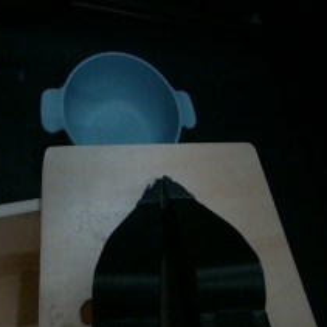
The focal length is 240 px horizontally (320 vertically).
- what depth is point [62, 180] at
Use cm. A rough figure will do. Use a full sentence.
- From where the picture was taken, point [62, 180] is about 14 centimetres away.
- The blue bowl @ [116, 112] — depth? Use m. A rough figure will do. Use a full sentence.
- From the viewpoint of this photo, the blue bowl @ [116, 112] is 0.34 metres away.
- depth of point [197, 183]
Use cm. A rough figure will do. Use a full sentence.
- Along the camera's viewing axis, point [197, 183] is 16 centimetres out.
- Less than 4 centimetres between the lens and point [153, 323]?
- no
